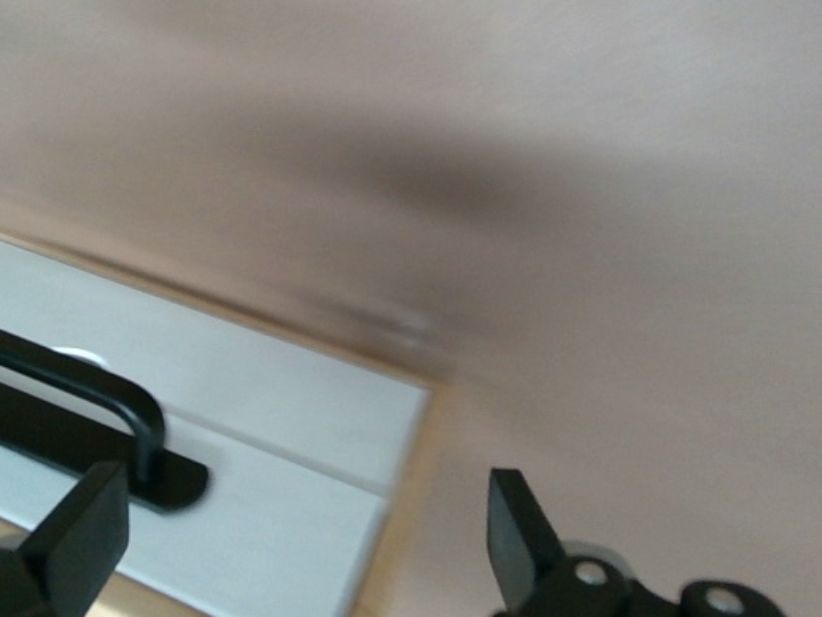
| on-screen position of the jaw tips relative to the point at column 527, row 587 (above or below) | above |
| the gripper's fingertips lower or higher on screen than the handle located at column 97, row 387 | lower |
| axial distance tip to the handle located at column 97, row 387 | 6.2 cm |
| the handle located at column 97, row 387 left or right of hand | left |
